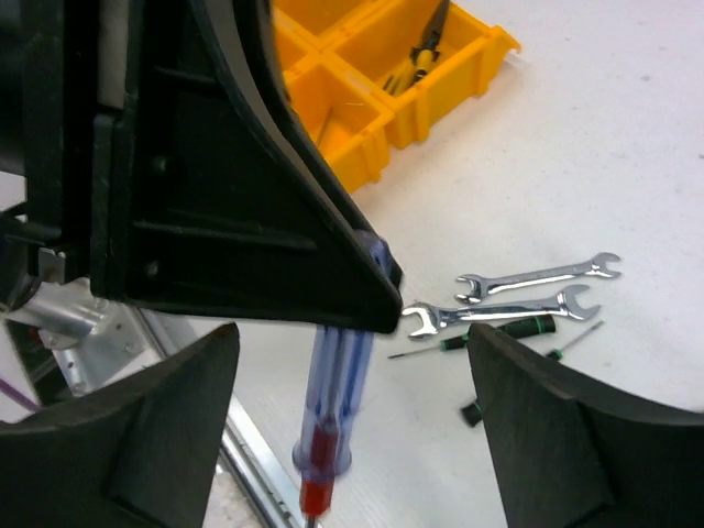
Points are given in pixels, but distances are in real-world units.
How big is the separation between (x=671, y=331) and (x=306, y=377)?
316 mm

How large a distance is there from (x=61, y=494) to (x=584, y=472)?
0.082 metres

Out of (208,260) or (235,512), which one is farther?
(235,512)

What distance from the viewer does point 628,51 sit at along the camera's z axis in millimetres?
473

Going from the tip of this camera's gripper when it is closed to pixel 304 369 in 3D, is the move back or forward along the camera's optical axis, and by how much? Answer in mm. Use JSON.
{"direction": "forward", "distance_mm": 254}

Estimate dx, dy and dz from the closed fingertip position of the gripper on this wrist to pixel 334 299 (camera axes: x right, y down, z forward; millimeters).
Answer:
(-5, -13, -18)

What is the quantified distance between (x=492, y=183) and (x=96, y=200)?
15.59 inches

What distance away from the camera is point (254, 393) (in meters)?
0.402

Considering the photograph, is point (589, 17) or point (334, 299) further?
point (589, 17)

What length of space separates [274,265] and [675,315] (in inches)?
14.92

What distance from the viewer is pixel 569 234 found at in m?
0.406

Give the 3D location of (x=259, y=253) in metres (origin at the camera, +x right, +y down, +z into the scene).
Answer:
(-0.028, -0.004, 0.125)

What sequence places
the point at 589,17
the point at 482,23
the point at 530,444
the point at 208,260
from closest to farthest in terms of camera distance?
the point at 530,444 < the point at 208,260 < the point at 482,23 < the point at 589,17

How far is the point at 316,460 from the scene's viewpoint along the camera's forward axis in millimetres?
160

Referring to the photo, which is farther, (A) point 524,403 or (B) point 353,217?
(B) point 353,217

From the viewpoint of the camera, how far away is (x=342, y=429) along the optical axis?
0.156m

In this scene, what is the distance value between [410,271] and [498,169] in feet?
0.469

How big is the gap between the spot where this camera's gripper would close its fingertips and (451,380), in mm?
253

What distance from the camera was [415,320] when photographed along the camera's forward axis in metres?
0.401

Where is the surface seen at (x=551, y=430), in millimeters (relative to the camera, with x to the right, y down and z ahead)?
(39, 33, 86)

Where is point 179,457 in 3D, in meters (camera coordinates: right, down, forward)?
(-0.041, 0.044, 0.099)

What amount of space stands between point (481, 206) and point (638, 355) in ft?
0.624

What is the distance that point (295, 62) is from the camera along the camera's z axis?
0.492 m

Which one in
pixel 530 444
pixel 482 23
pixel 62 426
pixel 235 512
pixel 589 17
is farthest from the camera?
pixel 589 17

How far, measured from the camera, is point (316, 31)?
1.821 ft

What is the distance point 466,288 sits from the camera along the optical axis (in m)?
0.404

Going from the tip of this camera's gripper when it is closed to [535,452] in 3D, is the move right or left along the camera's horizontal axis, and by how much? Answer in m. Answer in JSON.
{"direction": "right", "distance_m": 0.041}
